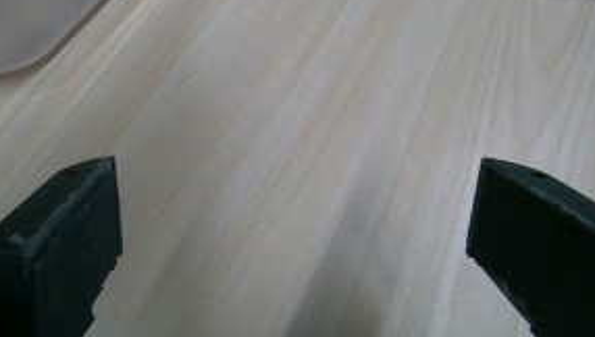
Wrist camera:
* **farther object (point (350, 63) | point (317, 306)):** point (350, 63)
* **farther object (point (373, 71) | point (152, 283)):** point (373, 71)
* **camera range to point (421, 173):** 151 millimetres
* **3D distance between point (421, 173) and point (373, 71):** 42 millimetres
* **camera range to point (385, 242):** 139 millimetres
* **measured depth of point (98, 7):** 156 millimetres
